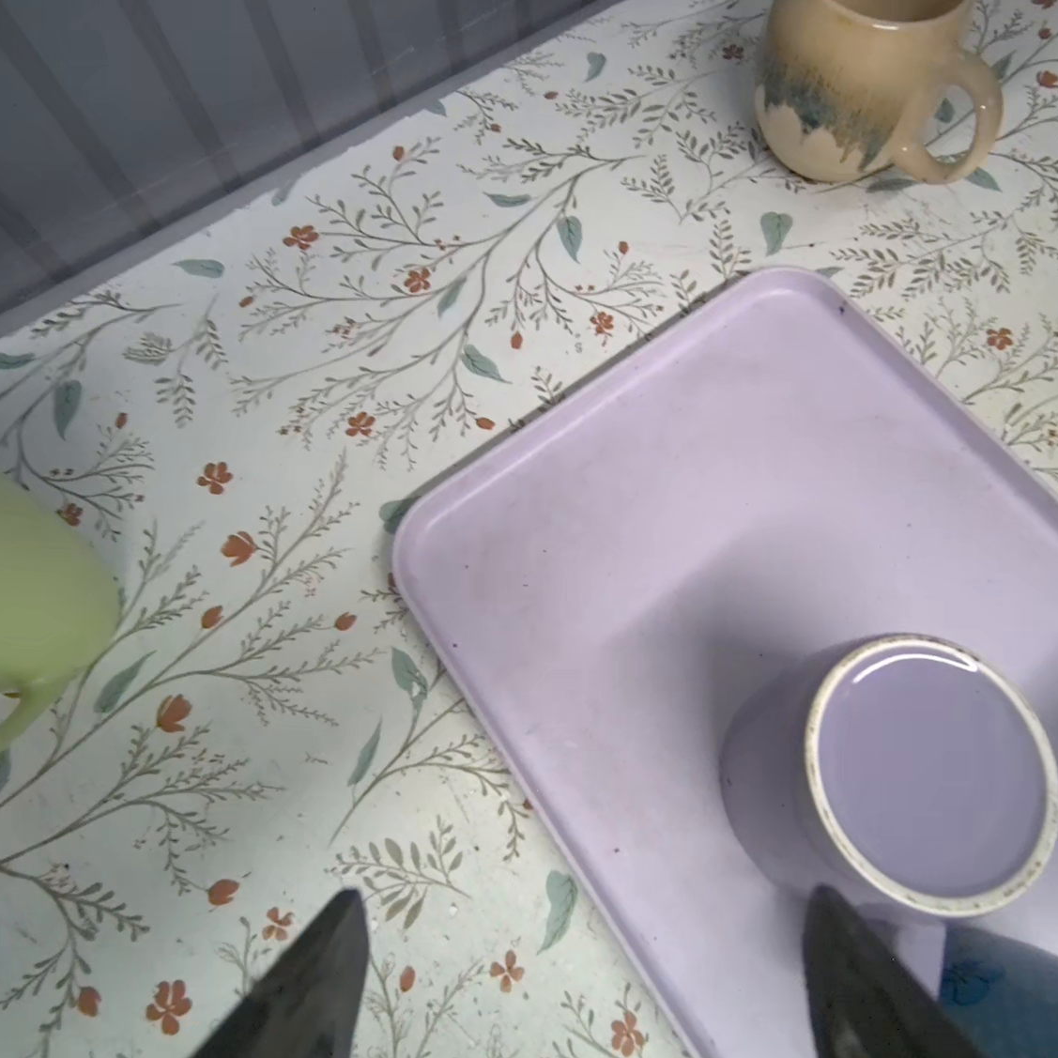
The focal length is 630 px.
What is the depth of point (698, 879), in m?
0.253
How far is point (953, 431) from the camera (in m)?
0.317
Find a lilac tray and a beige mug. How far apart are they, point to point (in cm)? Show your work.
Lilac tray: at (760, 498), depth ≈ 30.7 cm
Beige mug: at (860, 68), depth ≈ 30.4 cm
Difference in the image plane ≈ 19.9 cm
Depth difference = 30.7 - 30.4 = 0.3 cm
Total distance = √(difference in the image plane² + depth difference²) = √(19.9² + 0.3²) = 19.9 cm
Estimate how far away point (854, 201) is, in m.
0.374
